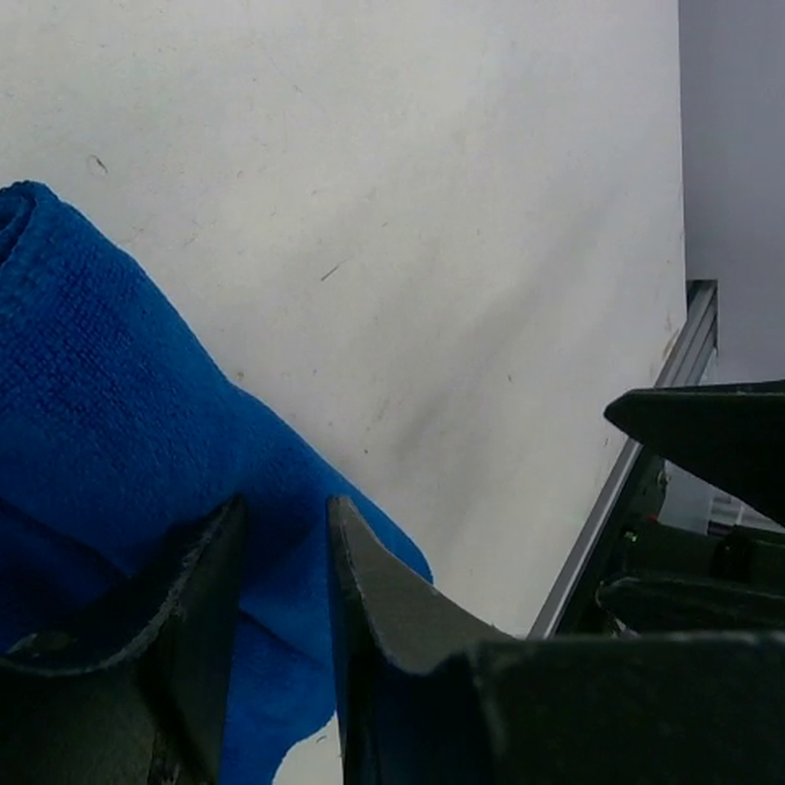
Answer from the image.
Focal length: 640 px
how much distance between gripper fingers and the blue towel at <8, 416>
0.07 meters

